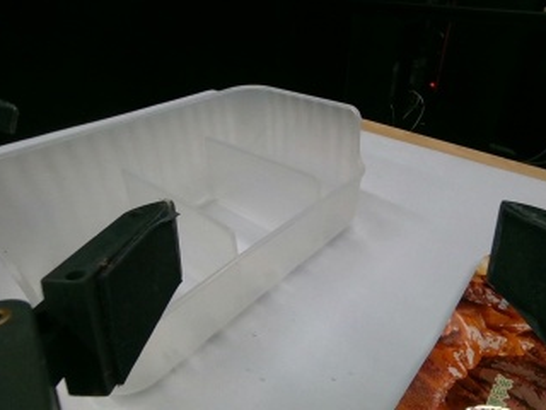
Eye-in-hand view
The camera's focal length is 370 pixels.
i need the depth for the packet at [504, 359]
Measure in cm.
Estimated at 18.1 centimeters.
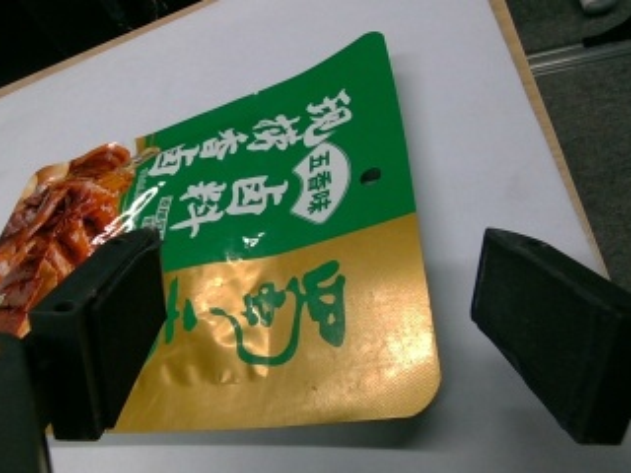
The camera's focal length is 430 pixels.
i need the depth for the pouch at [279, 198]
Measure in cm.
Estimated at 16.7 centimeters.
